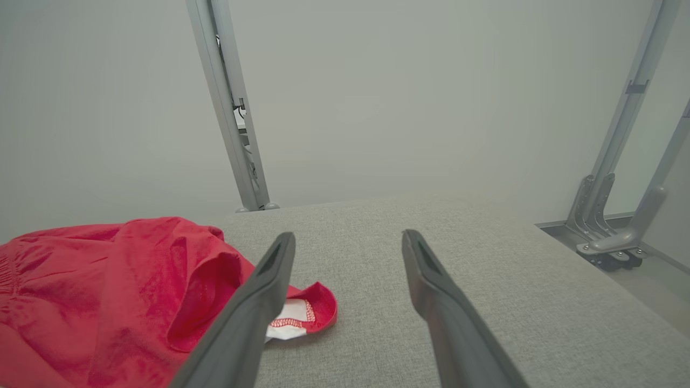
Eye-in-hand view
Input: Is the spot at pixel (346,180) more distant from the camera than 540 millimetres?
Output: yes
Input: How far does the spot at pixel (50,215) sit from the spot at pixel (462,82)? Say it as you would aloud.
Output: one thousand thirty-nine millimetres
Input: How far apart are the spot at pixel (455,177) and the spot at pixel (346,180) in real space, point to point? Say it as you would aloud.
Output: two hundred ninety-one millimetres
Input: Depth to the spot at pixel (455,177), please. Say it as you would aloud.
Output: seven hundred five millimetres
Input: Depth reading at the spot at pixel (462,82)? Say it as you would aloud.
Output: five hundred ninety-nine millimetres
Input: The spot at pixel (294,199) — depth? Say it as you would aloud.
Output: six hundred eighty-nine millimetres
